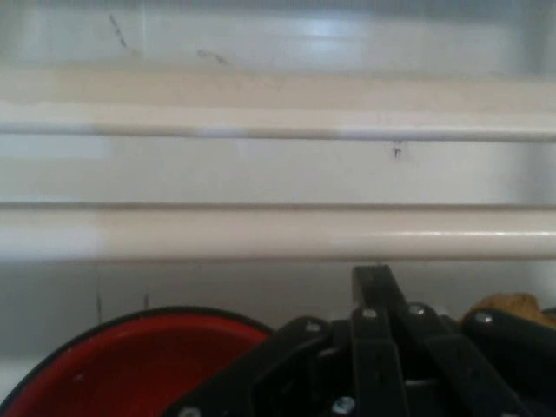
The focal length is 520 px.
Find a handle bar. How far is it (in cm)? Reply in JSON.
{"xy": [278, 233], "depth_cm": 16.6}
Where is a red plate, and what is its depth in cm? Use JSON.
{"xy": [131, 366], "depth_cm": 23.8}
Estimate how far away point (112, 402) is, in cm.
24.2
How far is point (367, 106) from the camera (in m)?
0.160
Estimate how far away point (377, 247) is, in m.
0.168
